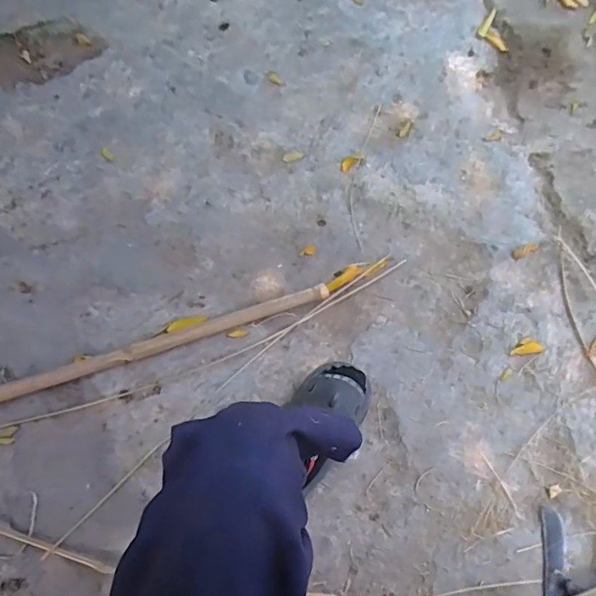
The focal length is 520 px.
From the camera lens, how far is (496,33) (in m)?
1.425

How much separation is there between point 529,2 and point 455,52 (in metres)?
0.239

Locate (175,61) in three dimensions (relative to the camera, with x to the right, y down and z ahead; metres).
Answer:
(-0.283, -0.520, 1.345)

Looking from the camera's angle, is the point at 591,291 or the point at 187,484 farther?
the point at 591,291

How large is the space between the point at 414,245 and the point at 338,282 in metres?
0.188

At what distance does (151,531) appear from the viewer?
1.249 ft

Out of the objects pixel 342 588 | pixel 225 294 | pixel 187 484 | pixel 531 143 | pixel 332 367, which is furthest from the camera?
pixel 531 143

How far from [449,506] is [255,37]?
114.8 cm

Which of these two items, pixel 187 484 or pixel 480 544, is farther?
pixel 480 544

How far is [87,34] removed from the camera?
1384 millimetres

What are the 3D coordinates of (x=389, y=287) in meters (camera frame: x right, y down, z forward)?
(0.190, -0.008, 1.085)

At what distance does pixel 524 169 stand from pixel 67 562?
4.062ft

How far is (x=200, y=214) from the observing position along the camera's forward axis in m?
1.157

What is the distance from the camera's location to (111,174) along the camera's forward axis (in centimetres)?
120.9

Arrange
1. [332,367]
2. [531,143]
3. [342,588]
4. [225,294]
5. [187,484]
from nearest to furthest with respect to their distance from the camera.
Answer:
[187,484] < [342,588] < [332,367] < [225,294] < [531,143]

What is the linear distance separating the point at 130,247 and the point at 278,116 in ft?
1.506

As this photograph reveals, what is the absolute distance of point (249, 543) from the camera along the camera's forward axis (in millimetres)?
379

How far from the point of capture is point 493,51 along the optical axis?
1.402 m

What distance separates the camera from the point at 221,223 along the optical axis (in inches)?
45.11

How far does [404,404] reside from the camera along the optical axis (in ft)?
3.155

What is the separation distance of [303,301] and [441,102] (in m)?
0.606

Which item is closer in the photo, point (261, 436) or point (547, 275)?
point (261, 436)

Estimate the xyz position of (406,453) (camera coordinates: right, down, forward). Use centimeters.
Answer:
(20.4, 29.5, 91.8)
